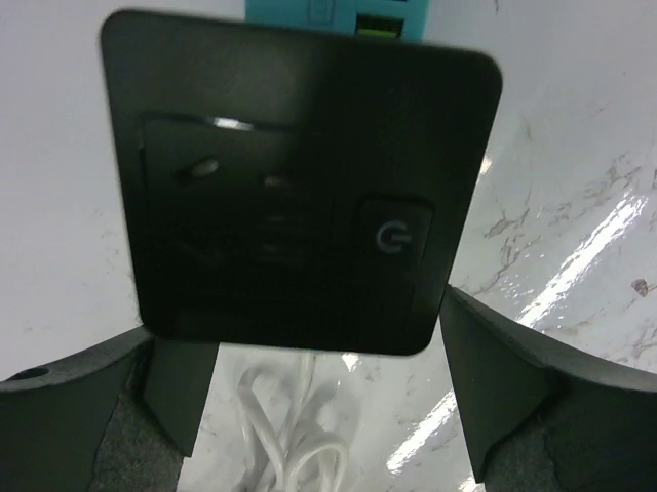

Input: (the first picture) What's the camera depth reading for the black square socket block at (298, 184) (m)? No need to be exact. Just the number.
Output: 0.07
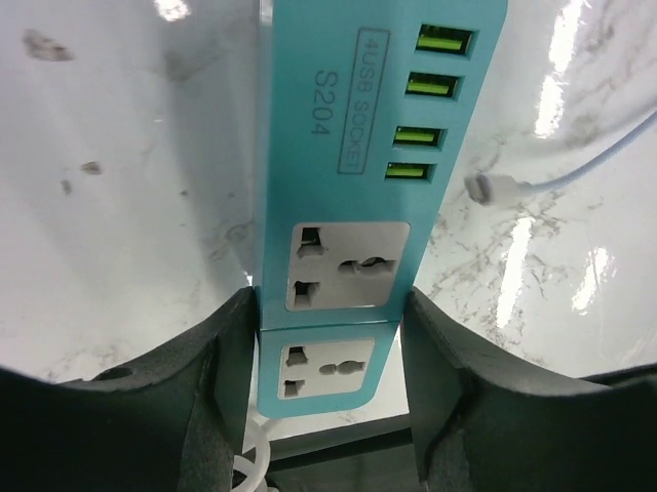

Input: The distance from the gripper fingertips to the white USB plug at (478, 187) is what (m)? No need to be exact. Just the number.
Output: 0.07
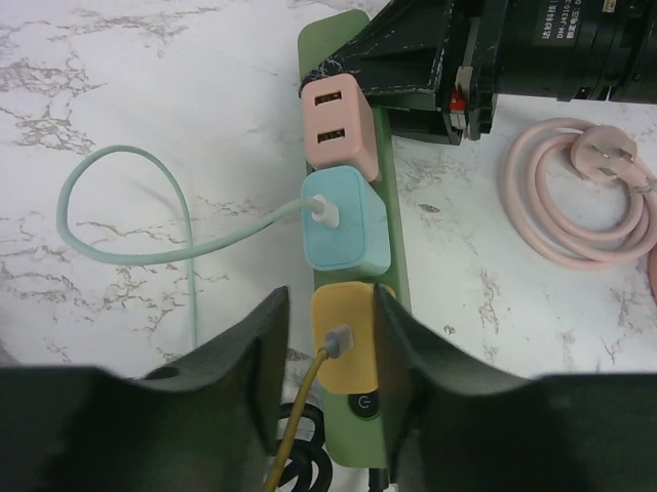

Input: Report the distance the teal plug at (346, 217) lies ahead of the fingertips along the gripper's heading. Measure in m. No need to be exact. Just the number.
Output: 0.03
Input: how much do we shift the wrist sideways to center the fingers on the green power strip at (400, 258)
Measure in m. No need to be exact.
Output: 0.03 to the right
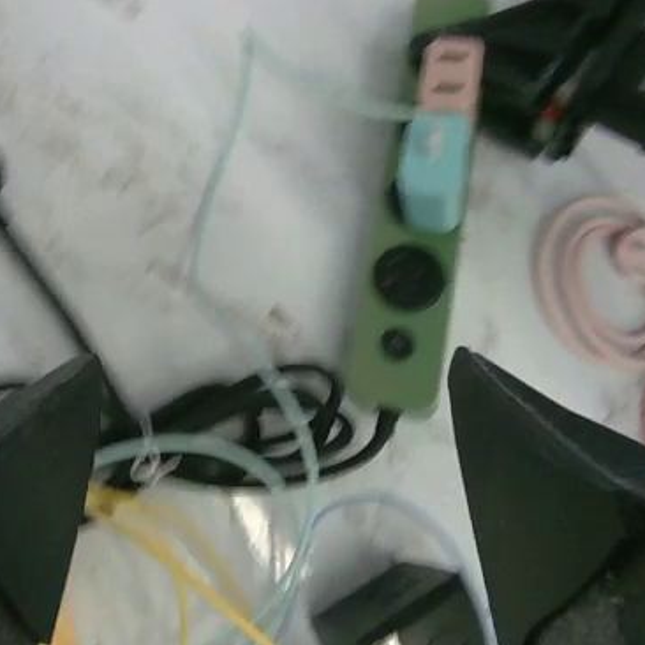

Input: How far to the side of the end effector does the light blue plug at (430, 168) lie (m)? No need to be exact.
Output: 0.07 to the right
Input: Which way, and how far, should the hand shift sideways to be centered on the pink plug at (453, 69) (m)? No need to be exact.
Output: 0.09 to the right
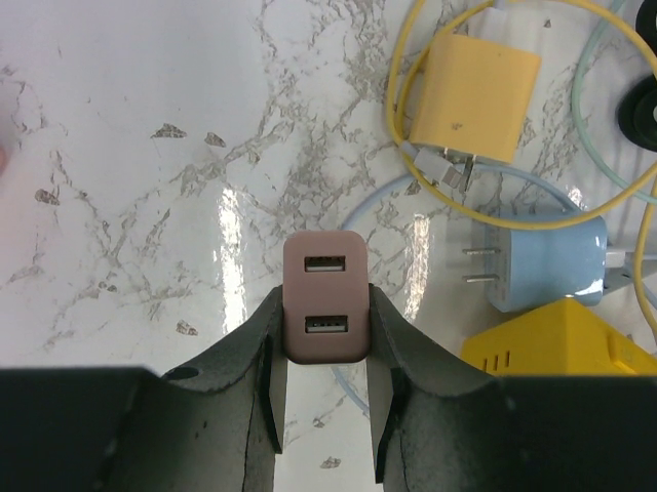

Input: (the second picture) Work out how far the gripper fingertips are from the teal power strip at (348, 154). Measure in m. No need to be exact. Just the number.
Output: 0.07
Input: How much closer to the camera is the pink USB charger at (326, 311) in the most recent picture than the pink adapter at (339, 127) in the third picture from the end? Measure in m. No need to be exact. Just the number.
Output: 0.05
